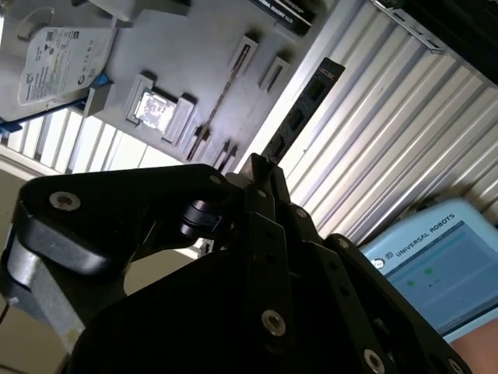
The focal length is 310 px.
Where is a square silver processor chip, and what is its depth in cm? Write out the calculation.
Location: (154, 111)
Opposite edges: (139, 104), (171, 118)
Apparent span = sqrt((171 - 139)**2 + (118 - 104)**2) = 35 px
Real span ~ 3.6 cm
Distance = focal length * real span / apparent span = 310 * 3.6 / 35 = 31.9 cm
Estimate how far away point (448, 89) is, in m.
0.32
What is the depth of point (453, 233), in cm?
35.8
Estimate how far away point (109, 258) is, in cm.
6.6
